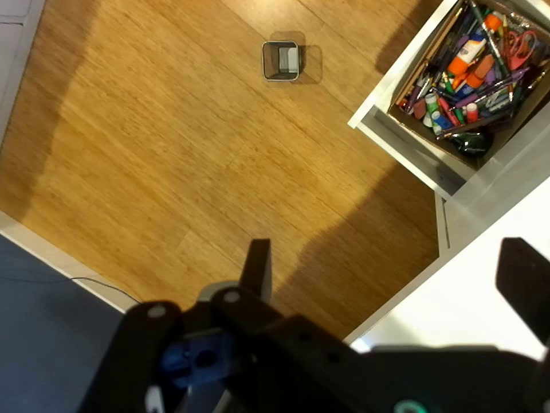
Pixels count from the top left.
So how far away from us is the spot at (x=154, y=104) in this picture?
1.546m
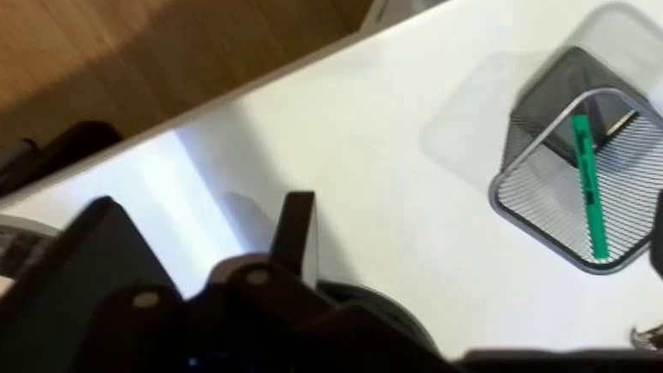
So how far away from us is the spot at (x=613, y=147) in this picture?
0.430m
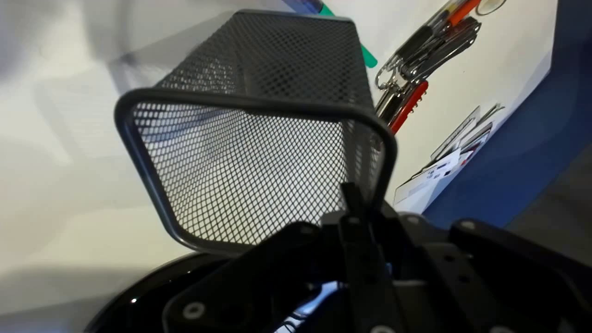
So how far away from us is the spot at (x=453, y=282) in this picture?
0.086m
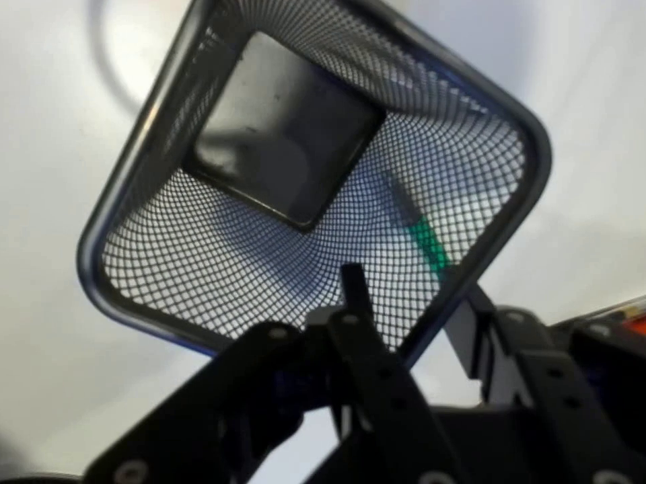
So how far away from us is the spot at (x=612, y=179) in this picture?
0.268m
